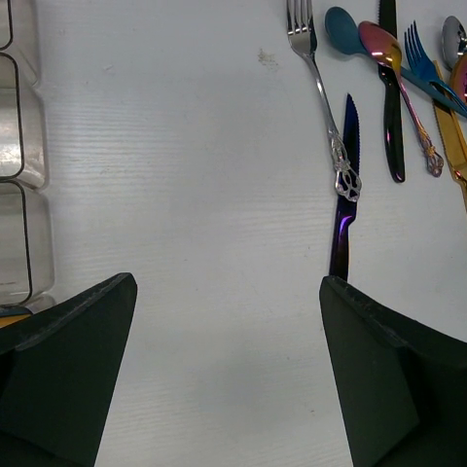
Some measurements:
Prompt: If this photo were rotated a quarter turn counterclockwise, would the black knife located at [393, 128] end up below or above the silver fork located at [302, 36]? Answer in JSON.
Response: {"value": "above"}

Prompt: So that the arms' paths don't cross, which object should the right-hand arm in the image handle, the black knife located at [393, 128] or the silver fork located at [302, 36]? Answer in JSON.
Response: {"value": "the black knife"}

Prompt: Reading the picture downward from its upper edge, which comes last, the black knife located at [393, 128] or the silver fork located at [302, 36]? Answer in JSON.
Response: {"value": "the black knife"}

